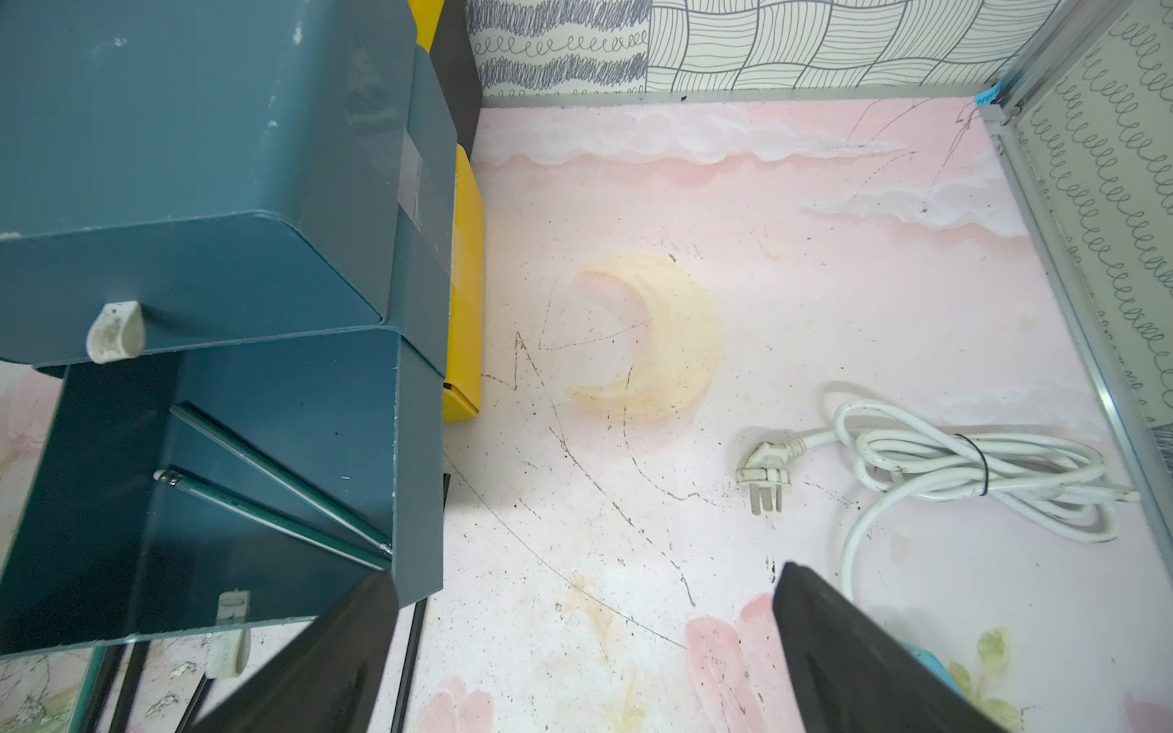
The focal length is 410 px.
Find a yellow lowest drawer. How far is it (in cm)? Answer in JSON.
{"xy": [466, 322], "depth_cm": 31.1}
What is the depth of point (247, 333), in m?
0.189
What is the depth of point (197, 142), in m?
0.140
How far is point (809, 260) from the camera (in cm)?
36.9
